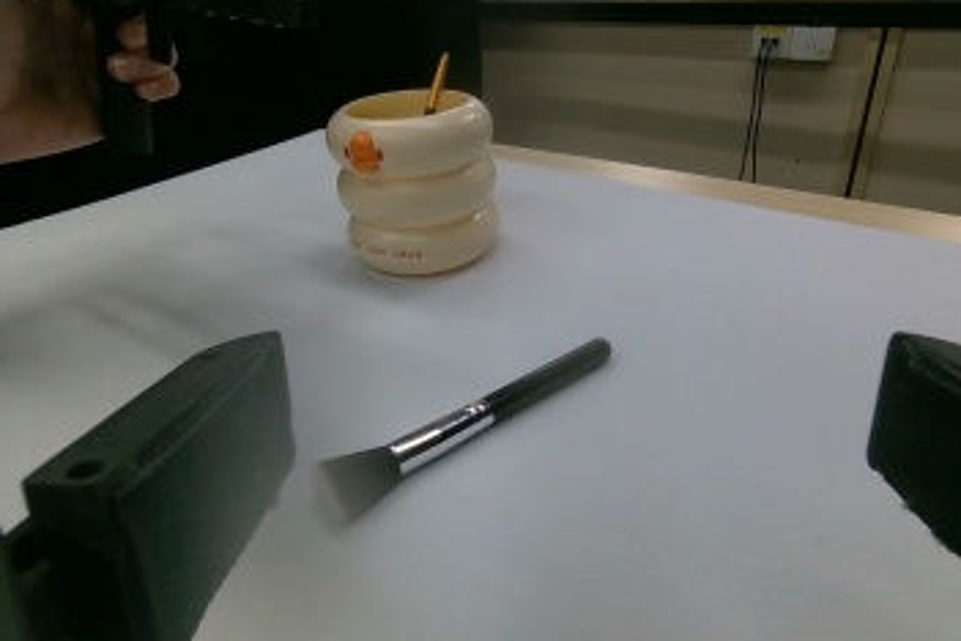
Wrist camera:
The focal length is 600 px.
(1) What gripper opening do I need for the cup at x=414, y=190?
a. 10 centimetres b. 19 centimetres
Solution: a
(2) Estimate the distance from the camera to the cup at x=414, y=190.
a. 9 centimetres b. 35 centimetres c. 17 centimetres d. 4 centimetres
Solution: b
